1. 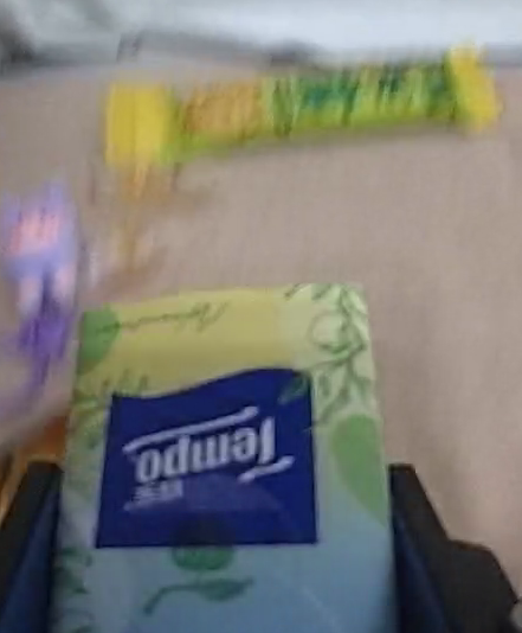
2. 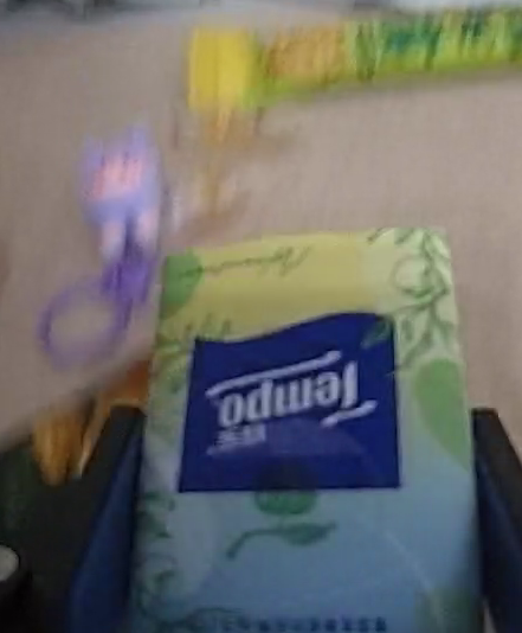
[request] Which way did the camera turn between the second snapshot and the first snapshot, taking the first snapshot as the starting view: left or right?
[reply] left
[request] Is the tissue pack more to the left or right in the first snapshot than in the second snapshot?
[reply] left
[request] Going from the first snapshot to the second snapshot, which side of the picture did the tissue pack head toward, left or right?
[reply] right
